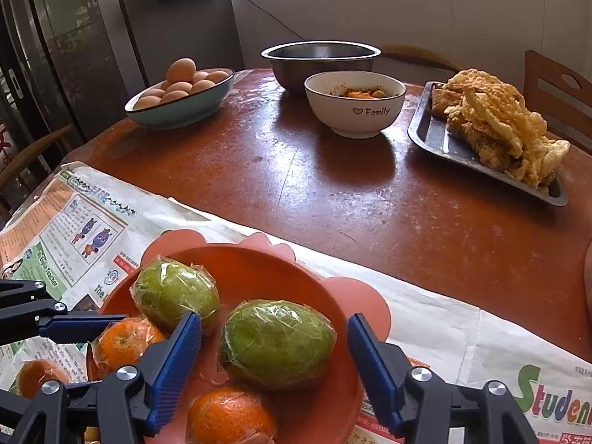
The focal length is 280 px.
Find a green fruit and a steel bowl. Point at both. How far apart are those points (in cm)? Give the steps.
Green fruit: at (275, 345), depth ≈ 11.4 cm
Steel bowl: at (295, 63), depth ≈ 31.9 cm
Difference across the image ≈ 29.2 cm
Depth difference = 31.9 − 11.4 = 20.5 cm
Distance = √(difference across the image² + depth difference²) = √(29.2² + 20.5²) = 35.7 cm
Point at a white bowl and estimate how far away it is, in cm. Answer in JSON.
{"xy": [354, 118], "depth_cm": 25.1}
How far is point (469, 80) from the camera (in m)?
0.224
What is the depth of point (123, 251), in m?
0.217
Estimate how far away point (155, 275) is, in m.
0.145
